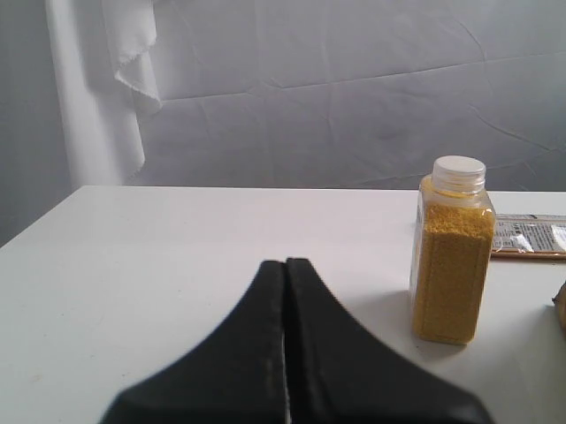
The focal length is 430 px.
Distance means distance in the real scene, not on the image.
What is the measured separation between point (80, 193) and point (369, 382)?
72.0 cm

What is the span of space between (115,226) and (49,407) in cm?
28.5

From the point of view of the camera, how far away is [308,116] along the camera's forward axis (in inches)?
35.97

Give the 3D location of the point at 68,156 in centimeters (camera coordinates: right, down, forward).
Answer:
(-40.0, -6.7, 82.6)

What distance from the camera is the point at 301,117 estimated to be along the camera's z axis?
913 millimetres

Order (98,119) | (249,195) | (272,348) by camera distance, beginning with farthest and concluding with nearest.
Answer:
(98,119) > (249,195) > (272,348)

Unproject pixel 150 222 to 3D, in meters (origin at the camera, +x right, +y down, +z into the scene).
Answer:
(-0.179, 0.041, 0.598)

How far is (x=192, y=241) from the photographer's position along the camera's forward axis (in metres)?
0.545

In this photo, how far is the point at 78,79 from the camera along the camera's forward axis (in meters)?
0.791

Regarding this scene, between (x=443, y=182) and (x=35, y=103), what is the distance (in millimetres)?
800

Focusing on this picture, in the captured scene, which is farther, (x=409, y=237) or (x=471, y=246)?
(x=409, y=237)

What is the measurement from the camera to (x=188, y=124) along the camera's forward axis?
90.4cm

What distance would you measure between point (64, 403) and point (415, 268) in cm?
30.3

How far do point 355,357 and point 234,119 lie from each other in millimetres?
866

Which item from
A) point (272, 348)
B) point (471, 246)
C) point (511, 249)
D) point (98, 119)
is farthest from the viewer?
point (98, 119)

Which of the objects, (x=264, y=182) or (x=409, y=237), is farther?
(x=264, y=182)

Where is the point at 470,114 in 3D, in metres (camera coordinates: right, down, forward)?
(0.401, -0.166, 0.929)

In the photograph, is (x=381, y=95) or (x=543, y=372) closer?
(x=543, y=372)

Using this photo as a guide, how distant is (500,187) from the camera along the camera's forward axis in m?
0.988

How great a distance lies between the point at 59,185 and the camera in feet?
3.014

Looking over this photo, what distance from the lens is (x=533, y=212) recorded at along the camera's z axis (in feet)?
1.921

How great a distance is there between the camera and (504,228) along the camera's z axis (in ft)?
1.707

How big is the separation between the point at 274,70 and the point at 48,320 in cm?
61.9
